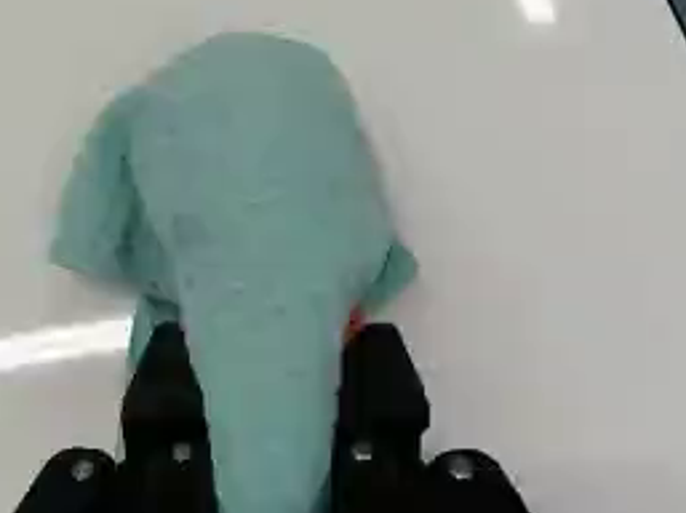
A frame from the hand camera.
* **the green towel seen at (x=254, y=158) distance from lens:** 17 centimeters
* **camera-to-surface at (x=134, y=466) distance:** 13 centimeters
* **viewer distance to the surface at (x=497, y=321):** 23 centimeters
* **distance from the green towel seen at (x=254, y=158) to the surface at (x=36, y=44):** 13 centimeters
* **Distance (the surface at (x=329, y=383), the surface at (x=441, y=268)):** 10 centimeters
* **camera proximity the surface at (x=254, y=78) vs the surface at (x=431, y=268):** The surface at (x=254, y=78)
